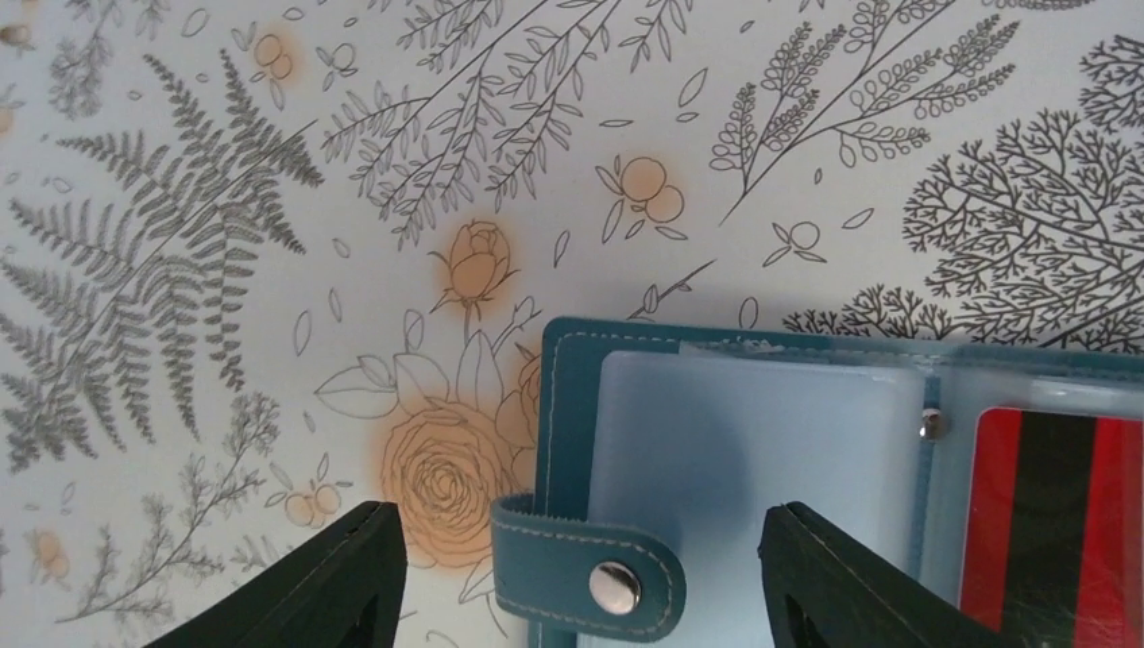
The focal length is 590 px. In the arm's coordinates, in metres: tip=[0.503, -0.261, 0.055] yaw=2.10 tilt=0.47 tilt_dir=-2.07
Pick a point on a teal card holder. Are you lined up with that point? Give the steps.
Teal card holder: at (712, 424)
Where the gripper would land: (603, 507)
Offset right in the image ≈ 0.020 m
Offset up in the image ≈ 0.015 m
Image right, in the arm's axes = (cos(yaw), sin(yaw)) = (cos(2.10), sin(2.10)) = (-0.505, 0.863)
Image up, in the arm's axes = (-sin(yaw), cos(yaw)) = (-0.863, -0.505)
Move = offset right · image right + offset up · image up = 0.020 · (-0.505, 0.863) + 0.015 · (-0.863, -0.505) = (-0.023, 0.010) m
New position = tip + move = (0.503, -0.261) + (-0.023, 0.010) = (0.480, -0.251) m
Length of the move = √((-0.023)² + 0.010²) = 0.025 m
Lined up (within 0.02 m)? 0.025 ≥ 0.02, so no
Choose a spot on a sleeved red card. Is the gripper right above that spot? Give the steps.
Sleeved red card: at (1050, 574)
Where the gripper would land: (603, 507)
Offset right in the image ≈ 0.077 m
Offset up in the image ≈ -0.010 m
Image right, in the arm's axes = (cos(yaw), sin(yaw)) = (cos(2.10), sin(2.10)) = (-0.505, 0.863)
Image up, in the arm's axes = (-sin(yaw), cos(yaw)) = (-0.863, -0.505)
Move = offset right · image right + offset up · image up = 0.077 · (-0.505, 0.863) + (-0.010) · (-0.863, -0.505) = (-0.030, 0.072) m
New position = tip + move = (0.503, -0.261) + (-0.030, 0.072) = (0.473, -0.189) m
Length of the move = √((-0.030)² + 0.072²) = 0.078 m
Lined up (within 0.02 m)? 0.078 ≥ 0.02, so no
